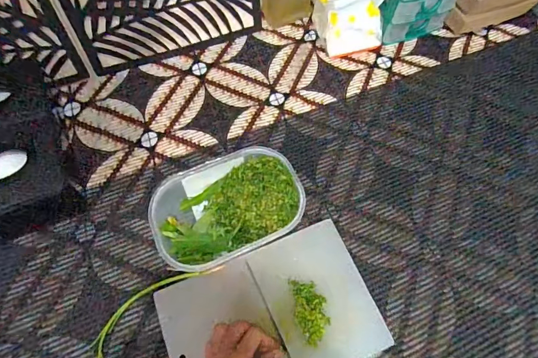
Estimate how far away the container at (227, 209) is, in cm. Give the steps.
Edge pixels: (153, 239), (301, 183)
Physical size ≈ 21.3 cm
Size in pixels = √((301 − 153)² + (239 − 183)²) = 158 px
Focal length ≈ 390 px
Distance from the camera = focal length × physical size ÷ size in pixels = 390 × 21.3 ÷ 158 = 52.6 cm
